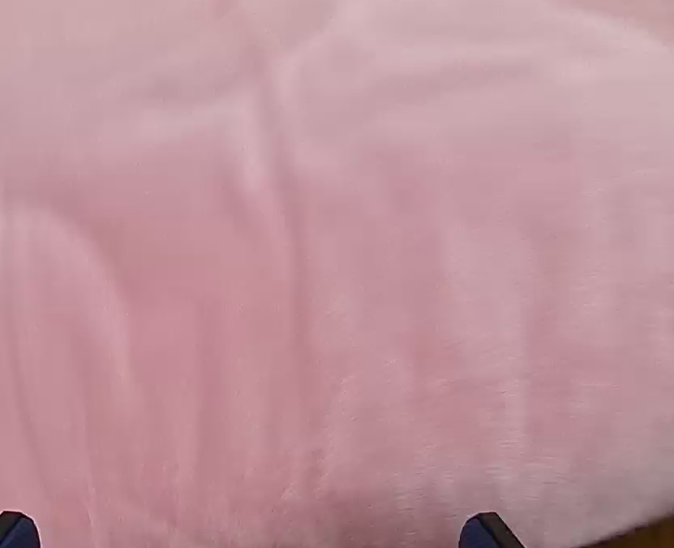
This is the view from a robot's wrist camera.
Estimate how far from the lens the point at (137, 501) is.
[A] 223 millimetres
[B] 352 millimetres
Answer: A
distance camera the point at (358, 165)
[A] 1183 millimetres
[B] 540 millimetres
[C] 247 millimetres
Answer: C
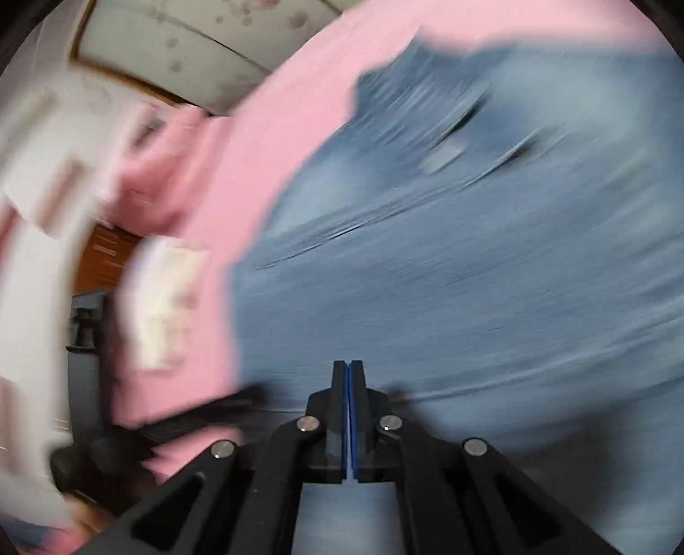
Estimate how far from the lens the point at (482, 493) is.
[A] 45 millimetres
[B] 25 millimetres
Answer: A
distance camera the point at (280, 309)
[A] 367 millimetres
[B] 640 millimetres
[C] 211 millimetres
Answer: C
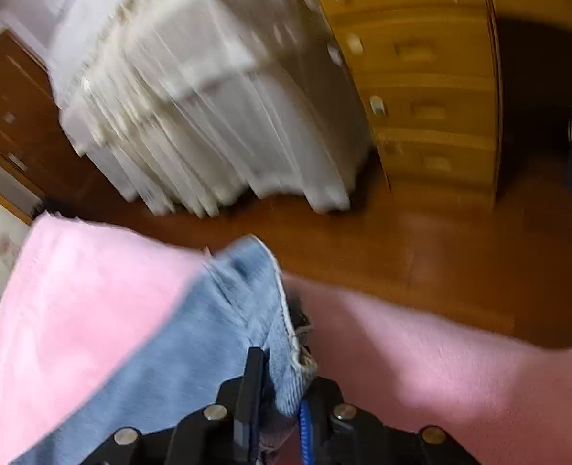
Estimate how far from the lens the point at (76, 213) is.
[A] 487 millimetres
[B] 3812 millimetres
[C] 1920 millimetres
[D] 967 millimetres
Answer: C
distance camera the point at (257, 167)
[A] 412 millimetres
[B] 871 millimetres
[C] 195 millimetres
[D] 1842 millimetres
Answer: B
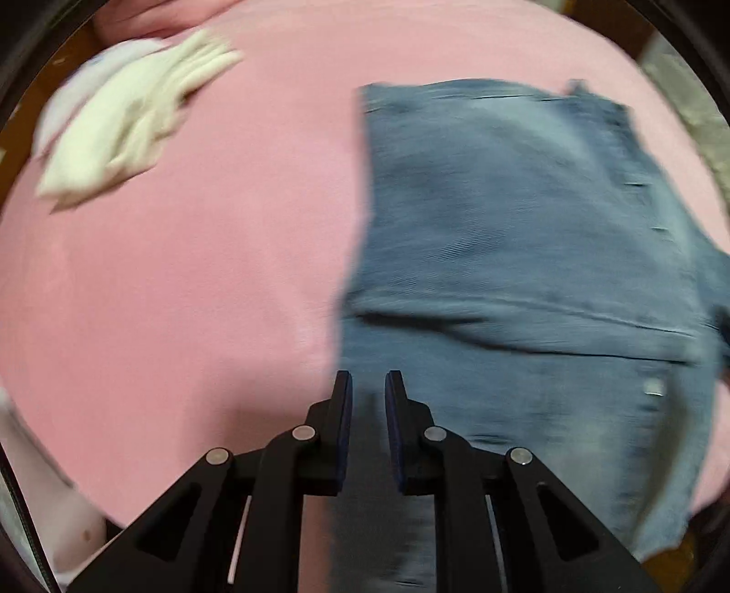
Estimate how far from the lens the point at (572, 479) is.
[A] 70 millimetres
[B] 127 millimetres
[C] 231 millimetres
[D] 420 millimetres
Answer: B
distance camera the point at (401, 70)
[A] 264 millimetres
[B] 159 millimetres
Answer: A
